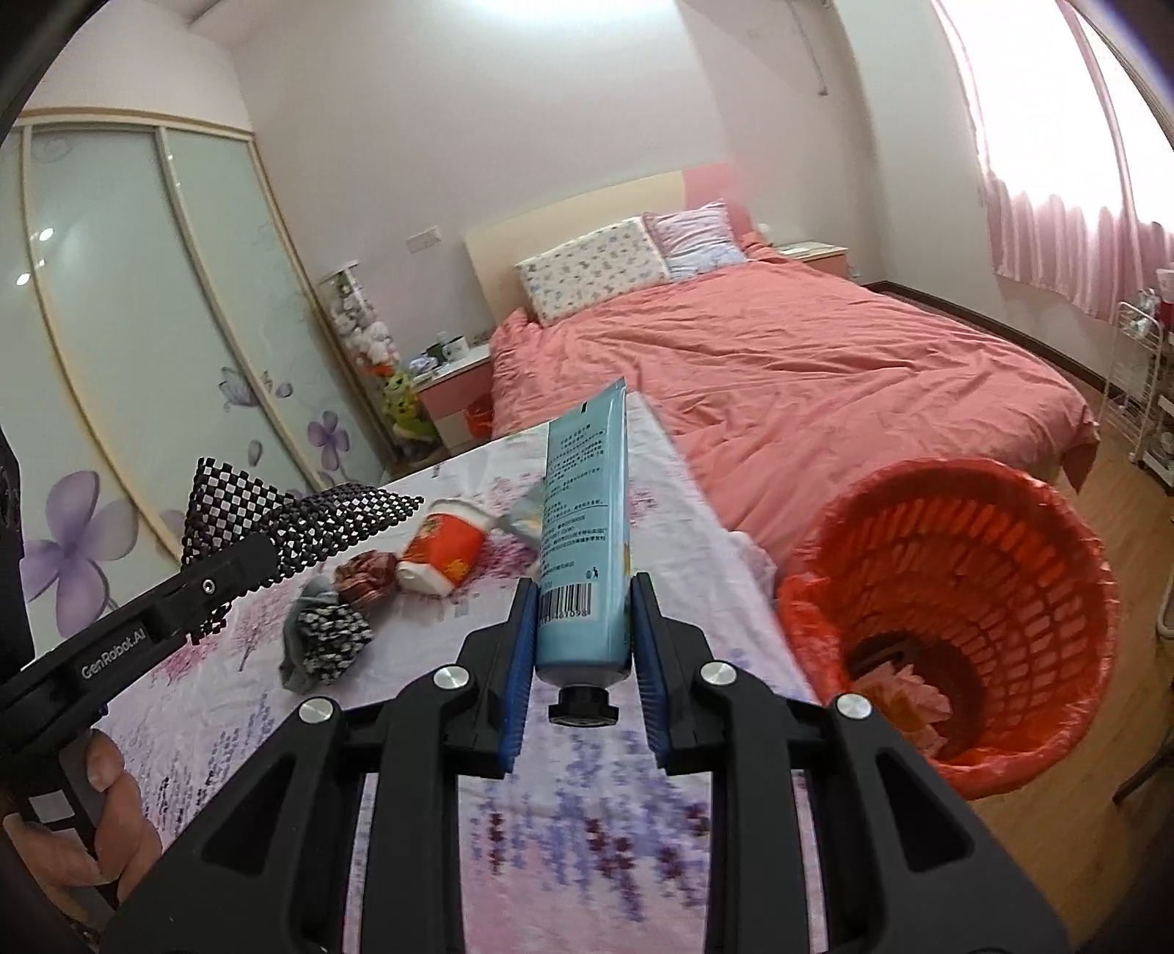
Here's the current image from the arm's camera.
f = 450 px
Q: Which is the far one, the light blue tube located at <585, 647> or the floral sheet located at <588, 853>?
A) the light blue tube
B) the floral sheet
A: B)
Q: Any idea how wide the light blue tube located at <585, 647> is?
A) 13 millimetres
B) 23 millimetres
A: B)
